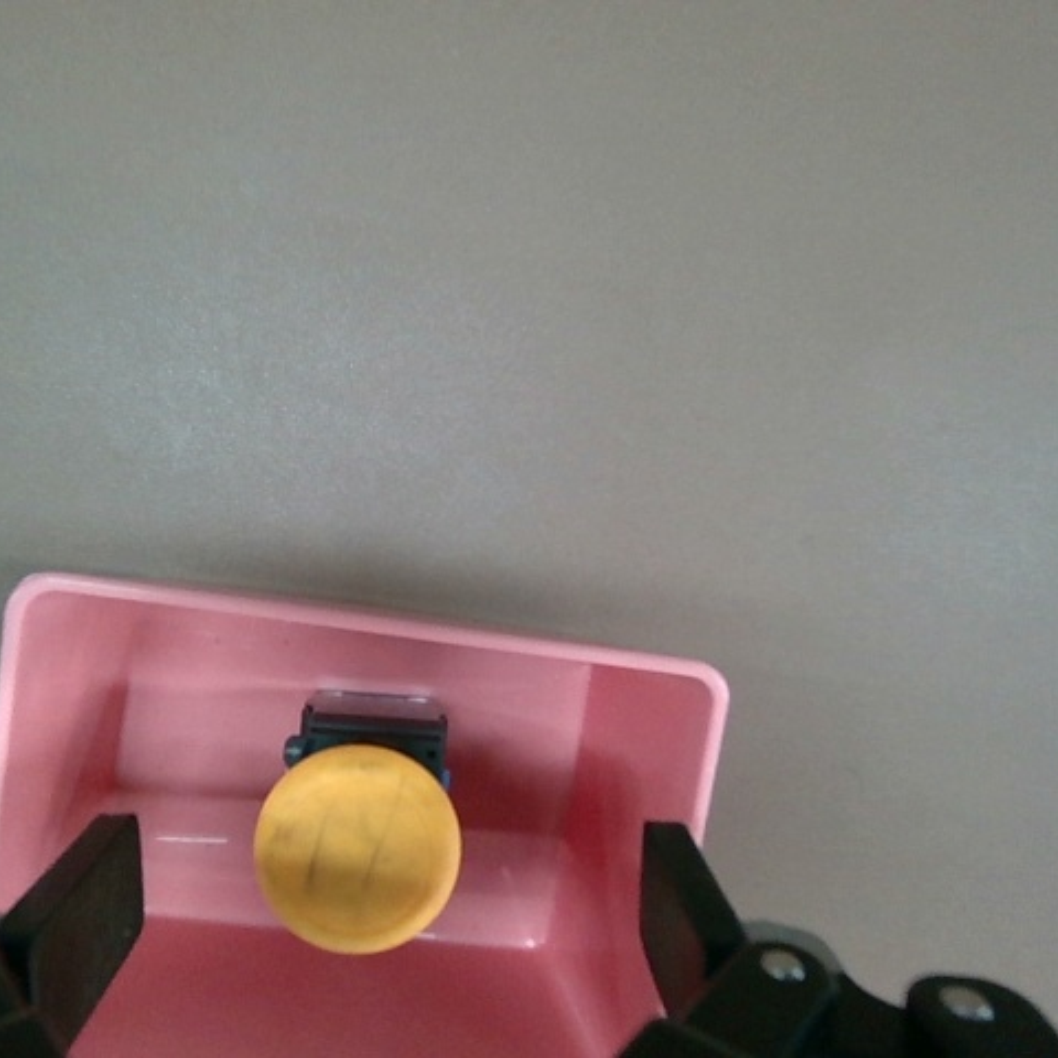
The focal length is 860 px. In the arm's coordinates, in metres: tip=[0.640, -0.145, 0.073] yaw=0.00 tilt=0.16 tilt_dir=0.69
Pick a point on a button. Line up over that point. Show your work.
Button: at (360, 845)
Spot straight below the gripper: (399, 842)
Error right in the image ≈ -0.008 m
Error up in the image ≈ 0.004 m
Image right, in the arm's axes = (cos(yaw), sin(yaw)) = (cos(0.00), sin(0.00)) = (1.000, 0.000)
Image up, in the arm's axes = (-sin(yaw), cos(yaw)) = (0.000, 1.000)
Move = error right × image right + error up × image up = -0.008 × (1.000, 0.000) + 0.004 × (0.000, 1.000) = (-0.008, 0.004) m
Target = tip + move = (0.640, -0.145) + (-0.008, 0.004) = (0.632, -0.141) m
Length of the move = √((-0.008)² + 0.004²) = 0.009 m
Lined up to begin with (within 0.02 m)? 0.009 < 0.02, so yes
